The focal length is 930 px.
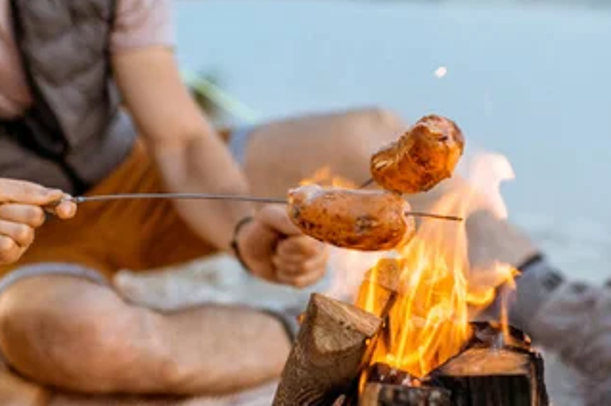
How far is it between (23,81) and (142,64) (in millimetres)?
386

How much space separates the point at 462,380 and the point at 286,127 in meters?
1.89

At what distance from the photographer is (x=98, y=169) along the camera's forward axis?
129 inches

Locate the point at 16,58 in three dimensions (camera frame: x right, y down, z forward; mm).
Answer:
(-912, -456, 2979)

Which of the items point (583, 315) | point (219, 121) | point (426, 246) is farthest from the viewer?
point (219, 121)

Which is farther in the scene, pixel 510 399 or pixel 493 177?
pixel 493 177

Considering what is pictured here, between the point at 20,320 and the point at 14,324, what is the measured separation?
0.10 ft

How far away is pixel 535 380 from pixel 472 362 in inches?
4.8

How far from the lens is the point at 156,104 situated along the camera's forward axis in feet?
10.4

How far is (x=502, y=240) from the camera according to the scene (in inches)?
130

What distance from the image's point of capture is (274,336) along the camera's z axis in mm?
3189

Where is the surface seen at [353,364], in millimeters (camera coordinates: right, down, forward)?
(89, 301, 1727)

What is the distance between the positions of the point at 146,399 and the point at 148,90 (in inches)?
40.4

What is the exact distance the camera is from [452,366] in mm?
1632

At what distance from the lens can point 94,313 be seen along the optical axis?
9.20ft

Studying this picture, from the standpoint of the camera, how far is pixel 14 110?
10.00ft

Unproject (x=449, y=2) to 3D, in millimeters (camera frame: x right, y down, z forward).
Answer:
(3321, -4622, 21455)

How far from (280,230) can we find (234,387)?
2.89ft

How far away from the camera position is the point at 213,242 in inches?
123

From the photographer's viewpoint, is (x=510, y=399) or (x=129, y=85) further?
(x=129, y=85)

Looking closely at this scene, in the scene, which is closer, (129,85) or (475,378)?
(475,378)

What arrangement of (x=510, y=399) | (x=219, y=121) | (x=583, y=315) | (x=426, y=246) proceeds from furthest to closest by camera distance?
1. (x=219, y=121)
2. (x=583, y=315)
3. (x=426, y=246)
4. (x=510, y=399)

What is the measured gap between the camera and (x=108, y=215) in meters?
3.36
